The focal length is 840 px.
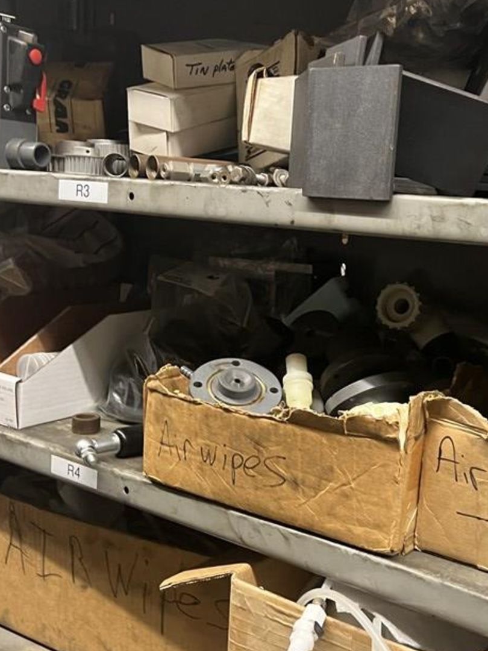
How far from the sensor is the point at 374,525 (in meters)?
0.82

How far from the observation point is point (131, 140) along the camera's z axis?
1148 mm

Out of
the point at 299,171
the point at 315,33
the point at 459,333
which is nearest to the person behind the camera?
the point at 299,171

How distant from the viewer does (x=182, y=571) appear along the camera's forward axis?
112cm

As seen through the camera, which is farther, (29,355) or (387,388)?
(29,355)

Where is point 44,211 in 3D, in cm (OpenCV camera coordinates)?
(-34, -20, 148)

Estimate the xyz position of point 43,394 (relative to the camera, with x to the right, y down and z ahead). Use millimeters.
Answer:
(-285, 99, 1220)

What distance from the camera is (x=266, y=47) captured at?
46.5 inches

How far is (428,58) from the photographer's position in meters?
0.95

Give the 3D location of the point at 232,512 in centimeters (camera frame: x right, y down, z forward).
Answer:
(-1, 21, 94)

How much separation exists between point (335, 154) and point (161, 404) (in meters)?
0.37

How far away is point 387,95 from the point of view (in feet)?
2.47

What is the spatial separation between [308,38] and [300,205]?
0.30m

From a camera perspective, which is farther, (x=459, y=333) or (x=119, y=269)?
(x=119, y=269)

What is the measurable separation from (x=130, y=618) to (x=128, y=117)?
2.29 ft

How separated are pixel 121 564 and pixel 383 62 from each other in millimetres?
739

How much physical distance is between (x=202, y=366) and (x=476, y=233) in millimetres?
439

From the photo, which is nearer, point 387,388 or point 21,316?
point 387,388

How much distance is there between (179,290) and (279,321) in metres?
0.18

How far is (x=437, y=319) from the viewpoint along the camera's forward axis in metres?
1.09

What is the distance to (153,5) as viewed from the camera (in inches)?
61.8

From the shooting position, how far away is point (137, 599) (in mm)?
1155

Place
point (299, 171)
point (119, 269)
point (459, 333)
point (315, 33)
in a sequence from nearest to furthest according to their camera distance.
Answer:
point (299, 171)
point (459, 333)
point (315, 33)
point (119, 269)
